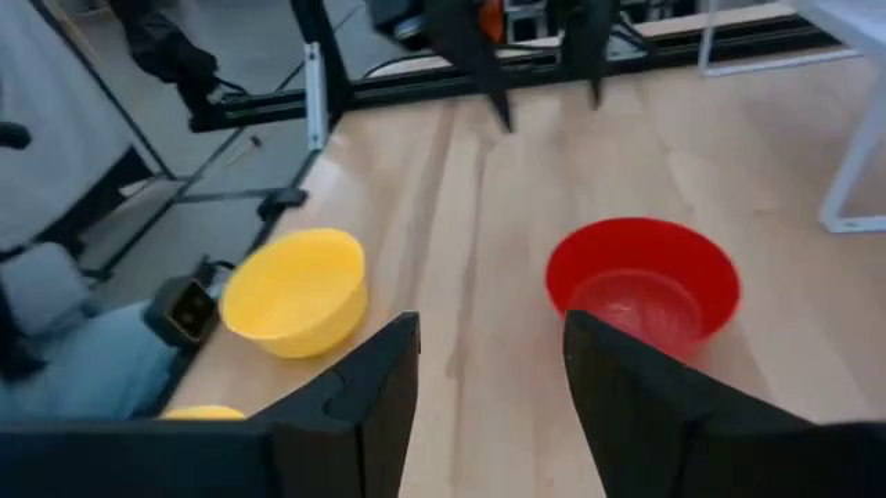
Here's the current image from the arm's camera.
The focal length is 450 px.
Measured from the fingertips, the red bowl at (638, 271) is twenty-seven centimetres away.
